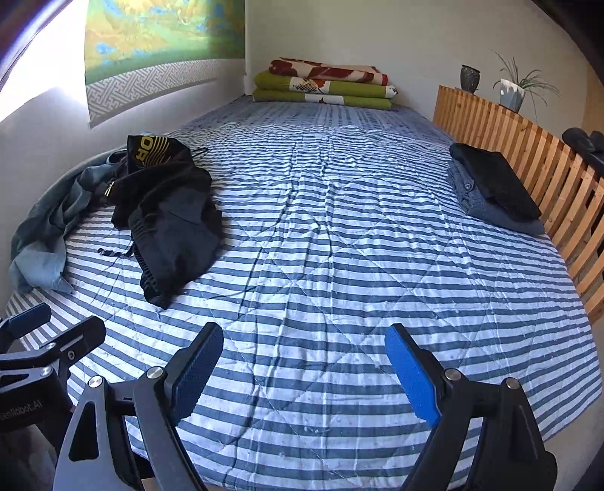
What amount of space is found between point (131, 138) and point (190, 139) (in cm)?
43.9

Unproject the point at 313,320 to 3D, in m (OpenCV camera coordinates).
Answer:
(0.012, 0.066, 0.243)

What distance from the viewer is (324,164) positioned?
1.609ft

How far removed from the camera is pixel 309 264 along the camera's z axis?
0.296 m

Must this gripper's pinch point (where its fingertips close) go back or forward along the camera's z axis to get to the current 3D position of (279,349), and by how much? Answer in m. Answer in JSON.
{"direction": "forward", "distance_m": 0.090}

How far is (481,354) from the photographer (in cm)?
19.5

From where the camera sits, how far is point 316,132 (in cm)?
70.4

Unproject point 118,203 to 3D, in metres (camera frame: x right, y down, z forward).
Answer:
(-0.340, -0.104, 0.320)

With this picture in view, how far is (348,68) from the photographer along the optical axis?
46.75 inches

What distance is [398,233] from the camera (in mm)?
337

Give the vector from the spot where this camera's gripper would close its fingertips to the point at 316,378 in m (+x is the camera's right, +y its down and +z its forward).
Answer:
(0.013, 0.077, 0.070)

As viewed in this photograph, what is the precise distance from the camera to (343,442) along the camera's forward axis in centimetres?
15.2

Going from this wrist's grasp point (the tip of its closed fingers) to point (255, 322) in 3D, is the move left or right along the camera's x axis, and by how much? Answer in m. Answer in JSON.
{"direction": "left", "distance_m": 0.051}

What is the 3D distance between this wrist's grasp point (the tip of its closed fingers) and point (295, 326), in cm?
11.5

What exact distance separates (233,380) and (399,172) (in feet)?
1.726

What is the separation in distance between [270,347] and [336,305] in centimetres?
8.7

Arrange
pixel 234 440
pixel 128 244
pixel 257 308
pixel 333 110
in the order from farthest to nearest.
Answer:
pixel 333 110 → pixel 128 244 → pixel 257 308 → pixel 234 440

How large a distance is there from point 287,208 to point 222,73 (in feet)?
4.917

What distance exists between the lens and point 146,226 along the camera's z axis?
0.308 metres

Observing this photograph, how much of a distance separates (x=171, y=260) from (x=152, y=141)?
0.266 metres

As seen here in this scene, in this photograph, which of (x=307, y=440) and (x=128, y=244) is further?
(x=128, y=244)

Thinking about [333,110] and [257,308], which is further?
[333,110]

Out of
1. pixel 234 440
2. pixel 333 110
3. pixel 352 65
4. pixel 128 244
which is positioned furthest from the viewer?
pixel 352 65

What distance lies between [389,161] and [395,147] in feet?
0.428

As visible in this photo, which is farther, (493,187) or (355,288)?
(493,187)

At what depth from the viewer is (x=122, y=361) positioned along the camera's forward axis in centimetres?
19.5

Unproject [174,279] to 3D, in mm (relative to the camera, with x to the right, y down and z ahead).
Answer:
(-162, 26, 263)
